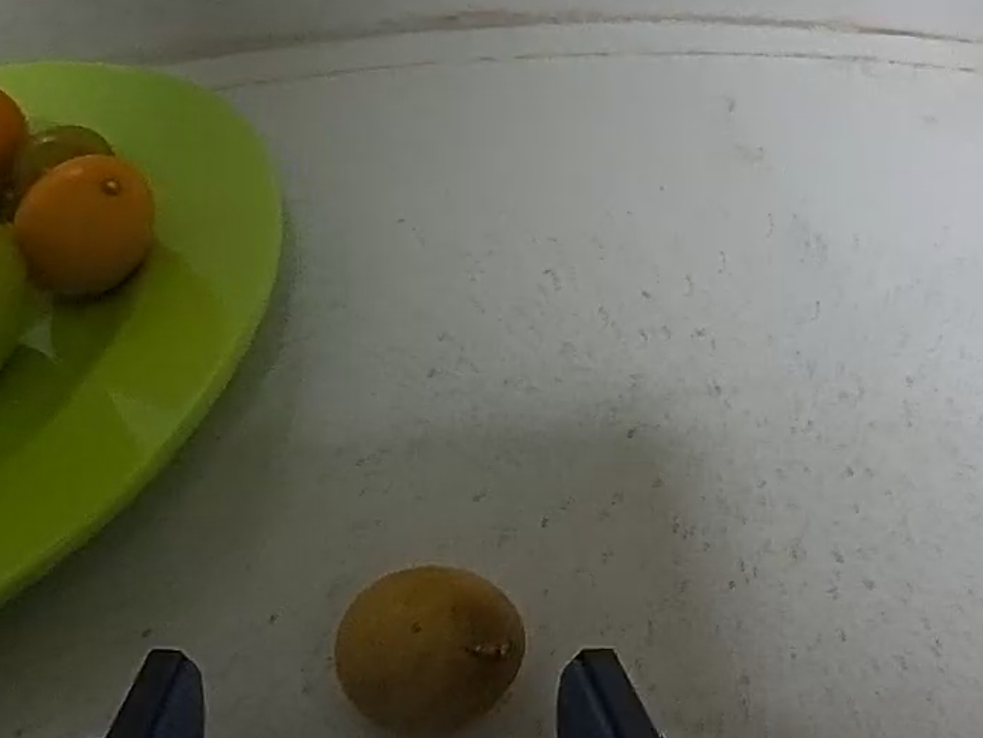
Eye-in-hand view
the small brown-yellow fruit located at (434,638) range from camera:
12.2 centimeters.
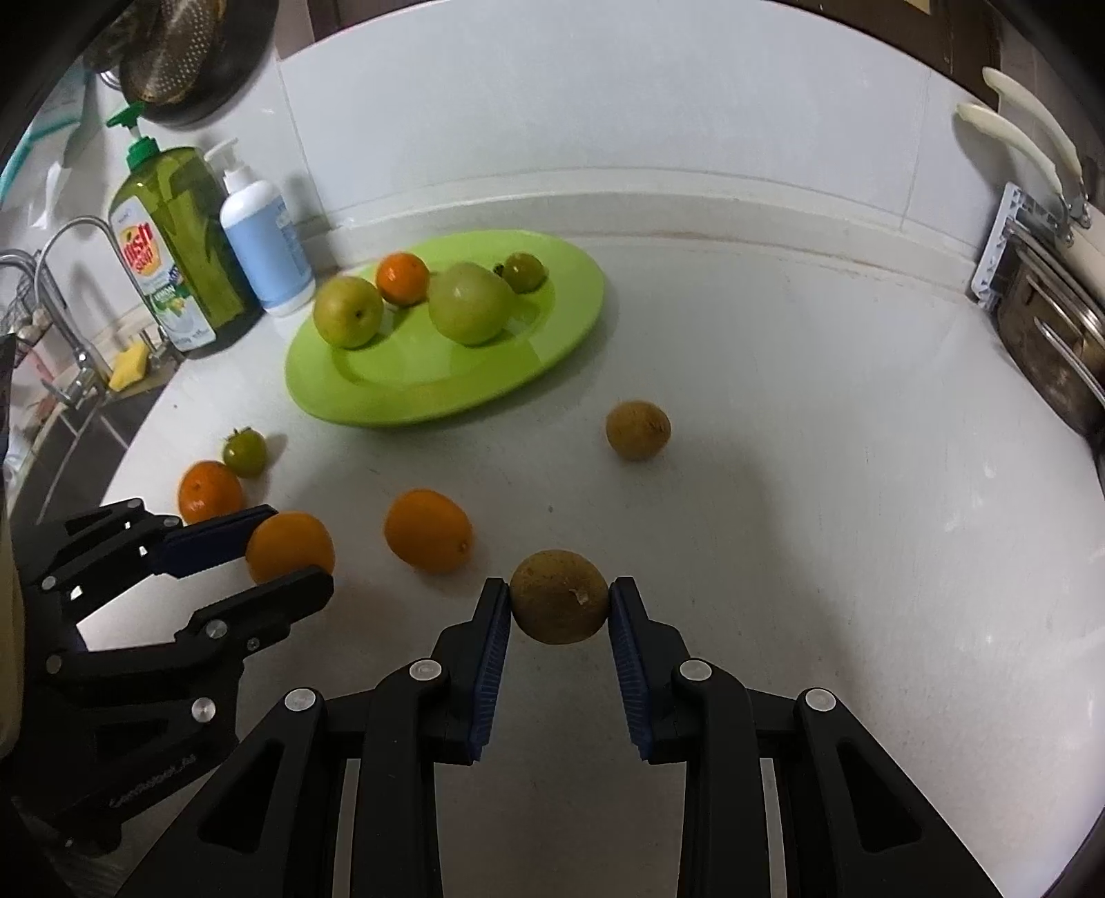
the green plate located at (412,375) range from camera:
23.6 centimeters.
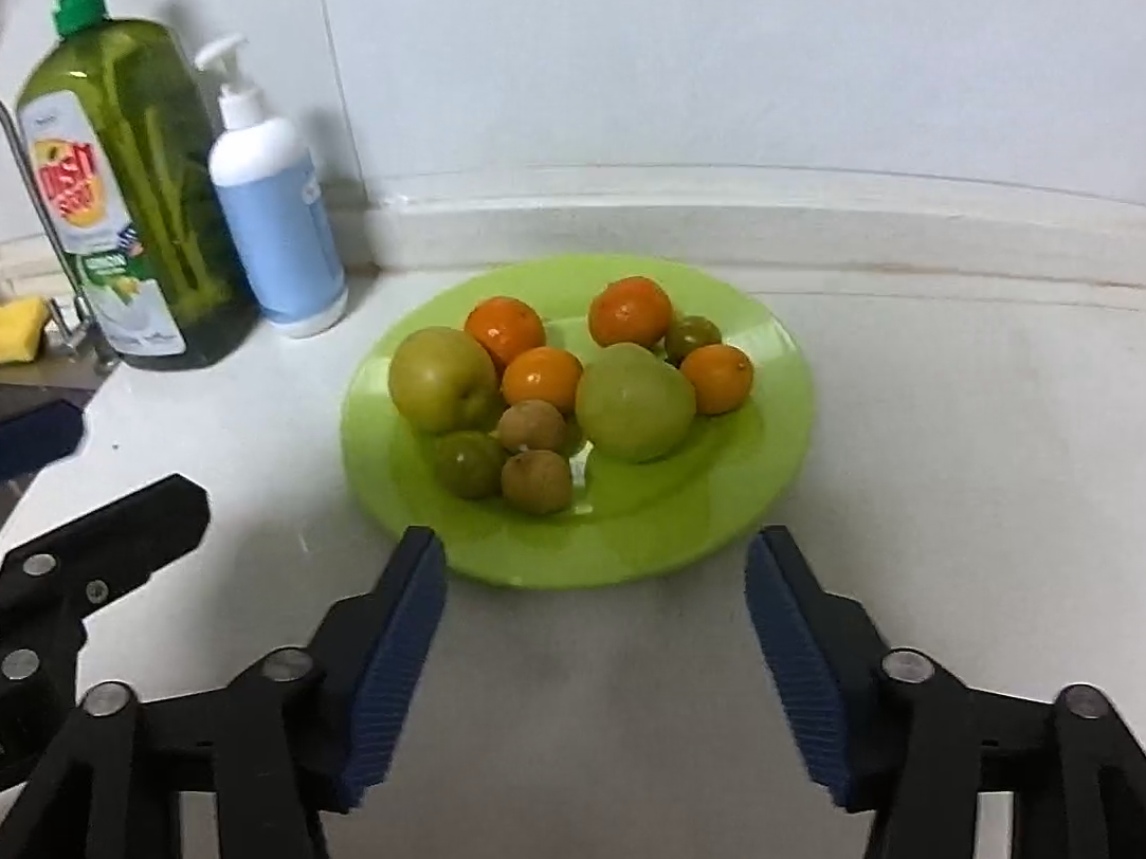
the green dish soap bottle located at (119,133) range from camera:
26.6 centimeters.
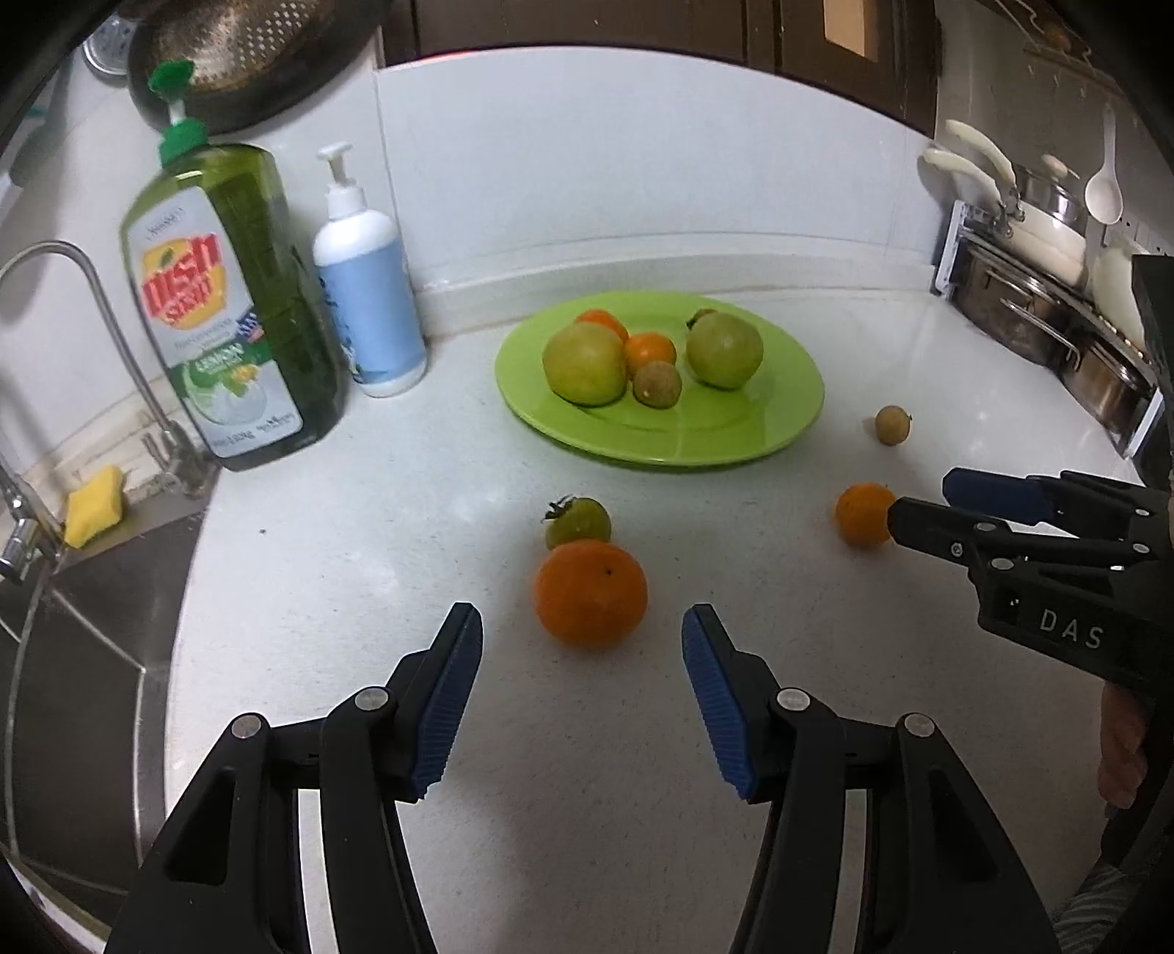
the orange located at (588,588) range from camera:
15.3 centimeters.
